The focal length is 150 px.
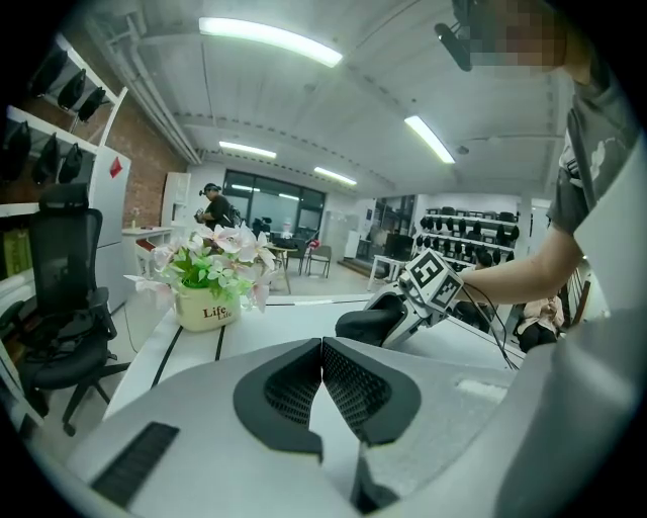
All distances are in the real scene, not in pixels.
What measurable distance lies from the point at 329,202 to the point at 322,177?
0.87 meters

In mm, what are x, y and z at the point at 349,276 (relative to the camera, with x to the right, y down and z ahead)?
(726, 465, 4059)

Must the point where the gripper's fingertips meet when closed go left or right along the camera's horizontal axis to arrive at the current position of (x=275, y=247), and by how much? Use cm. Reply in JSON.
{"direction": "left", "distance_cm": 63.7}

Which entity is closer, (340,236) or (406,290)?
(406,290)

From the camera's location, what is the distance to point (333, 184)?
4.96m

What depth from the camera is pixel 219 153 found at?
3.36m

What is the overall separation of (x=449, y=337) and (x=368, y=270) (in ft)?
14.04

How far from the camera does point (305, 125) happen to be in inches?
87.69

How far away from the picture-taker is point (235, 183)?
3.98 meters

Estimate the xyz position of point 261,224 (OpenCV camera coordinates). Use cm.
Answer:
(-145.5, -84.7, 343.2)

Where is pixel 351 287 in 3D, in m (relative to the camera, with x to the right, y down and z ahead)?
(0.613, 0.602, 3.168)

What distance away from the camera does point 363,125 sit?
199.3 centimetres

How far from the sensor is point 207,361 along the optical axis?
0.17 metres

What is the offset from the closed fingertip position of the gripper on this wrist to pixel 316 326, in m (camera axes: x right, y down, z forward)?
(-0.020, 0.097, 0.217)

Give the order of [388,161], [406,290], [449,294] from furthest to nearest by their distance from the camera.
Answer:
[388,161] > [406,290] > [449,294]

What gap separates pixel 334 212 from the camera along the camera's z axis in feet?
16.60

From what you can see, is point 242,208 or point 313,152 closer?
point 313,152

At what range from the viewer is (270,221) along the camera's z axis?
10.884 ft

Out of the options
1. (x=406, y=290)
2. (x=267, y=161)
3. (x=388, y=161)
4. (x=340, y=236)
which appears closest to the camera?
(x=406, y=290)

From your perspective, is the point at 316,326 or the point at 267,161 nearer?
the point at 316,326

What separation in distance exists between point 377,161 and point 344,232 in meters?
2.73

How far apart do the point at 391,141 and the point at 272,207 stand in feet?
12.24

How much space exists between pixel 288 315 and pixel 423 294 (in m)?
0.29

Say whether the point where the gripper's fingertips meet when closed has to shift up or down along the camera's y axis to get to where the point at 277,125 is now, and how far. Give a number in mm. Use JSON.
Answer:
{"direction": "up", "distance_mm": 2570}

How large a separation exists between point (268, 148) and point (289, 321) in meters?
4.12

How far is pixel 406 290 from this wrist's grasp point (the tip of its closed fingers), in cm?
21.6

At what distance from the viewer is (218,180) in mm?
3624
